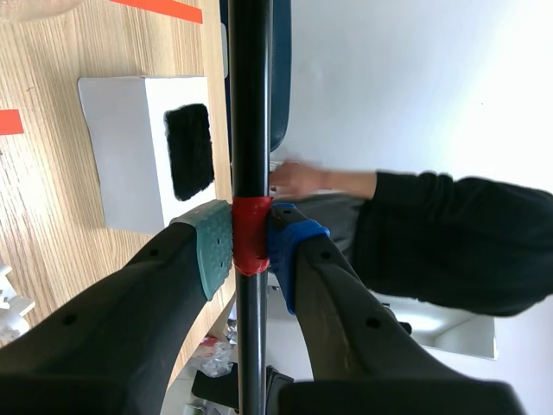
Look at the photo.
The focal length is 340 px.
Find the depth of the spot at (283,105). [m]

Roughly 0.705 m.

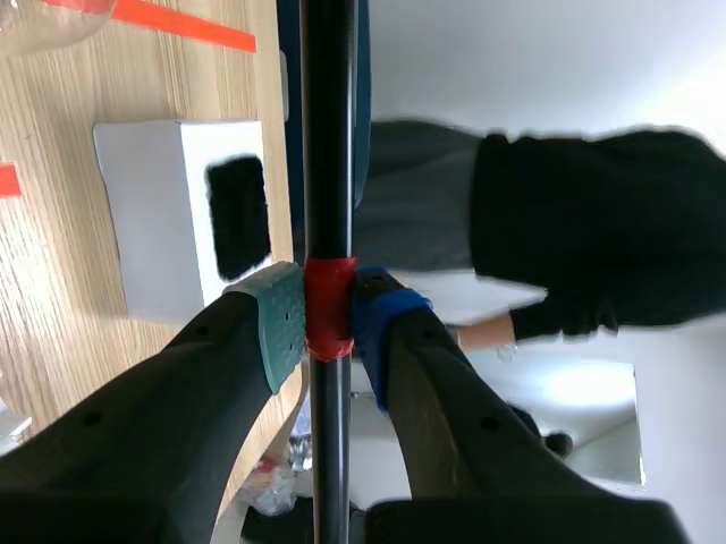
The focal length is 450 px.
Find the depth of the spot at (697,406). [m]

Roughly 2.193 m.

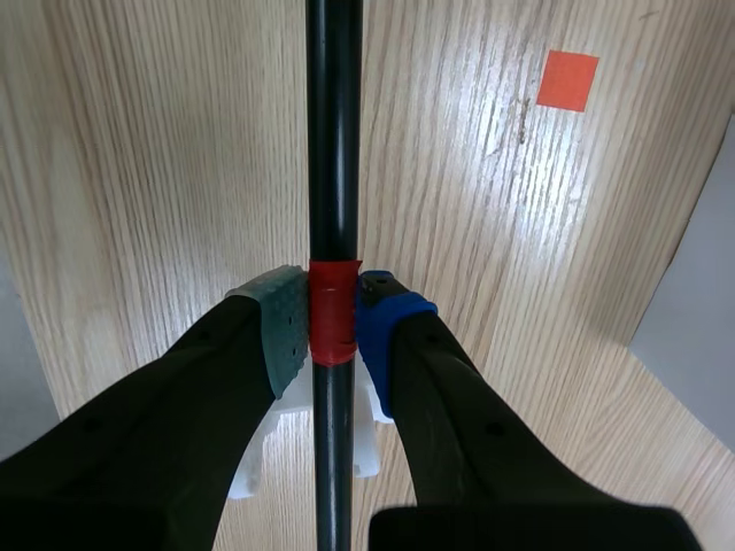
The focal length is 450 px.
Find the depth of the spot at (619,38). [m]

Roughly 0.155 m.

